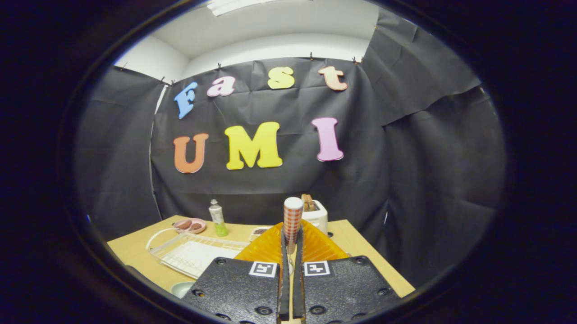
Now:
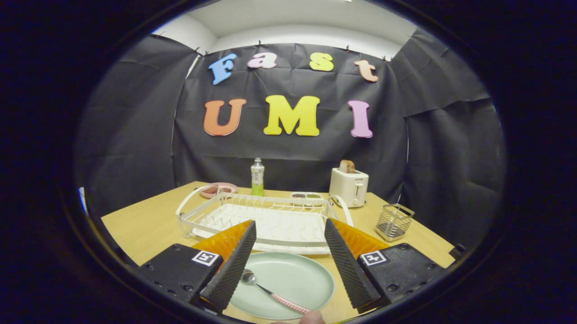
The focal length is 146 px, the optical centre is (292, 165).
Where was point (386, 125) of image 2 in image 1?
[361, 140]
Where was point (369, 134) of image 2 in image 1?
[339, 155]
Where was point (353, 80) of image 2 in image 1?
[318, 93]
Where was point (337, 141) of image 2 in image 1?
[302, 168]
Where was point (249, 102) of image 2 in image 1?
[211, 136]
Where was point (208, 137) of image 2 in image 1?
[180, 175]
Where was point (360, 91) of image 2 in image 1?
[327, 104]
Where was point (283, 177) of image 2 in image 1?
[251, 211]
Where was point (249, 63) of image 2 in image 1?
[208, 91]
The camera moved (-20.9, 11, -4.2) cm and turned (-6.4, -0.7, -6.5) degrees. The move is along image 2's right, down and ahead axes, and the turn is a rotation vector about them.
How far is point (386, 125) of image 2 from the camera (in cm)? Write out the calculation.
Match in image 1: (361, 140)
Lens distortion: too large to triangulate
Depth by eye ≈ 85.8 cm
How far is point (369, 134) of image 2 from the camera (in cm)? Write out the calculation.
Match in image 1: (339, 155)
Lens distortion: too large to triangulate
Depth by eye ≈ 87.0 cm
